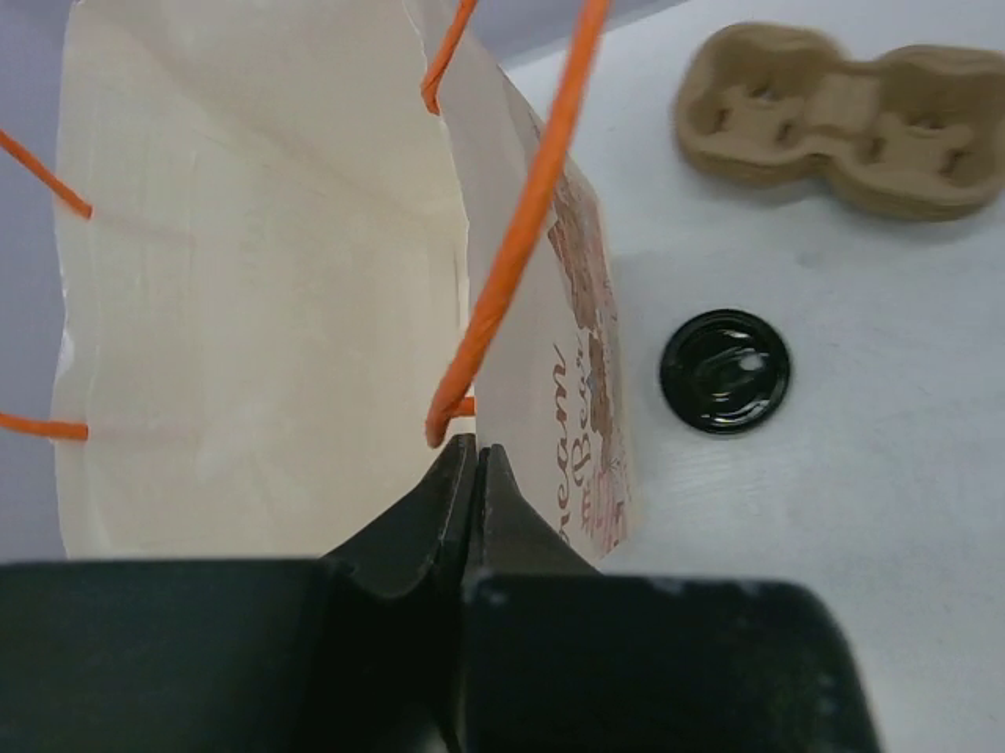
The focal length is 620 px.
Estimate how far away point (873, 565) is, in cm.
40.3
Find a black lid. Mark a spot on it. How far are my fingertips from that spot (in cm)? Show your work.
Where the fingertips would meet: pixel (478, 454), depth ≈ 14.9 cm
Black lid: pixel (724, 367), depth ≈ 45.4 cm
Forward = object depth − fingertip depth = 45.4 − 14.9 = 30.5 cm
Right of the fingertips ≈ 17.1 cm
Down from the fingertips ≈ -2.9 cm
Total distance = √(forward² + right² + down²) = √(30.5² + 17.1² + (-2.9)²) = 35.1 cm
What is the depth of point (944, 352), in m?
0.416
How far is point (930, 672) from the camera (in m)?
0.381
